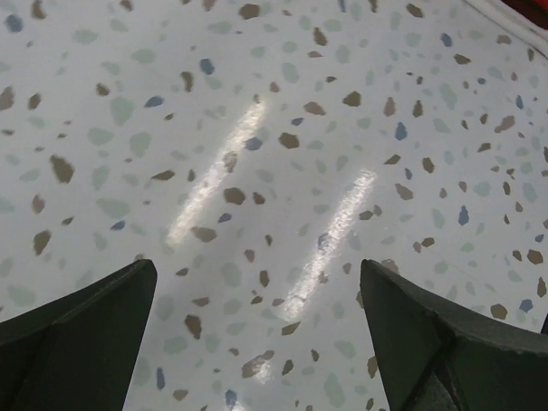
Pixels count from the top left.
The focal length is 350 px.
**Question:** please estimate depth for pixel [313, 90]
**Answer:** 33.2cm

**Question:** Pixel [202, 109] — depth?
**Answer:** 30.9cm

**Question:** Less than 20cm from the camera: is that where pixel [411, 224] is?
**Answer:** No

**Question:** Quick check: how far is pixel [146, 100] from pixel [411, 224]?
**Answer:** 26.3cm

**Question:** What's the camera's distance to pixel [91, 384]?
**Answer:** 9.5cm

**Question:** Distance of pixel [192, 395] from the lens?
**Answer:** 27.4cm

**Question:** Straight-line distance, pixel [192, 395] to pixel [91, 384]?
**Answer:** 20.5cm

**Question:** Is pixel [421, 357] more distant from the camera than 6.6cm?
**Answer:** Yes

